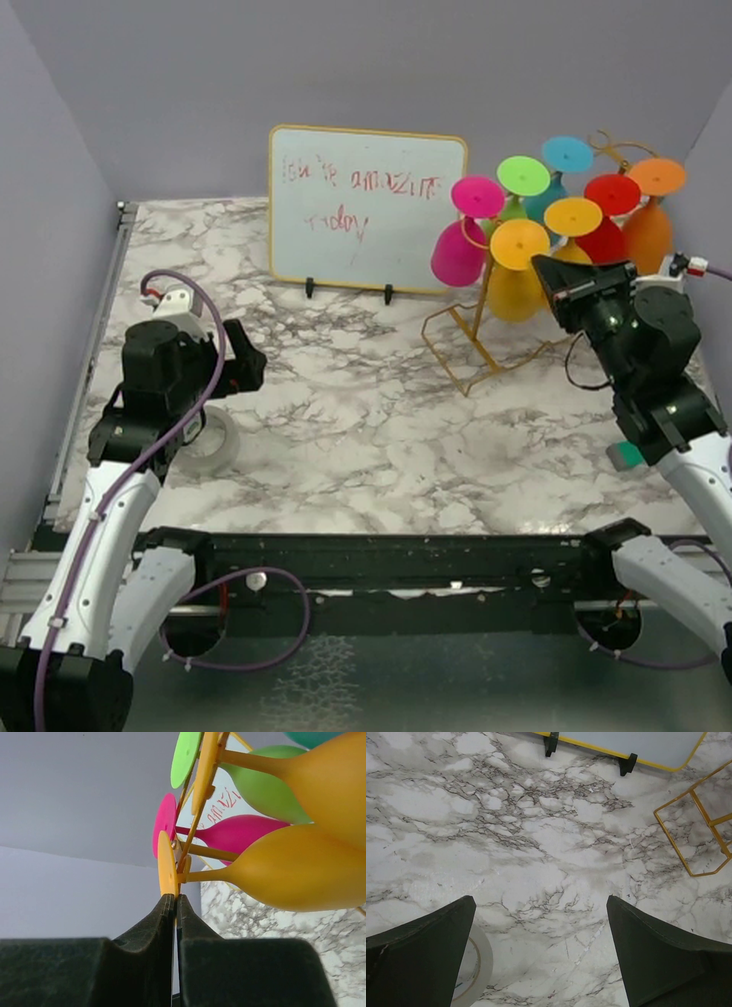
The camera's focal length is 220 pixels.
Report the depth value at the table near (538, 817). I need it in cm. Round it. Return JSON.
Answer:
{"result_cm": 35}
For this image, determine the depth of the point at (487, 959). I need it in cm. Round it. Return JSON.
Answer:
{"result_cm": 26}
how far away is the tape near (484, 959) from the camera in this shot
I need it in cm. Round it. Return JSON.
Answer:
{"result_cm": 26}
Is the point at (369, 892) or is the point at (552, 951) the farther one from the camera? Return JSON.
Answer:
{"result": "point at (552, 951)"}
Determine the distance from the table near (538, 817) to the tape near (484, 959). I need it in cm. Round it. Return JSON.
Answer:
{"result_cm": 22}
